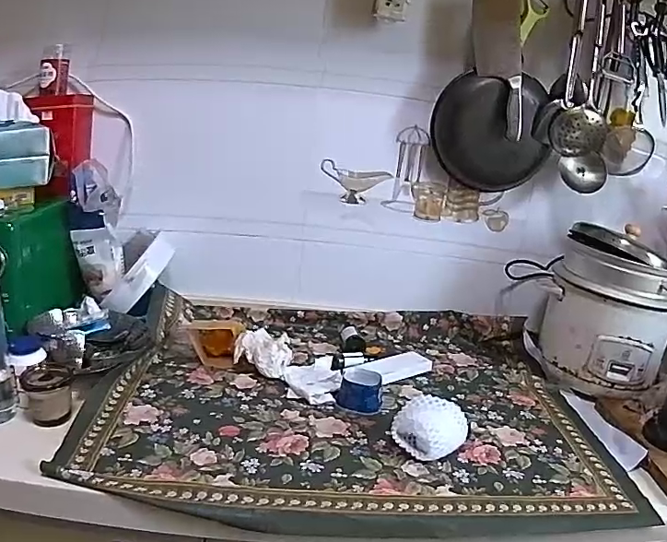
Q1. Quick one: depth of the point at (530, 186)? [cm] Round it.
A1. 102 centimetres.

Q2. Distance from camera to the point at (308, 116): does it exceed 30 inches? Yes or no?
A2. Yes.

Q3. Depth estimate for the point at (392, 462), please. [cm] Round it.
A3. 66 centimetres.

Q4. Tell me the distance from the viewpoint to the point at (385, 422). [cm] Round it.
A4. 75 centimetres.

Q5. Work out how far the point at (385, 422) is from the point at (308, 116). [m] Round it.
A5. 0.55 metres.

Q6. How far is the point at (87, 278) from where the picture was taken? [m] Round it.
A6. 0.89 metres.

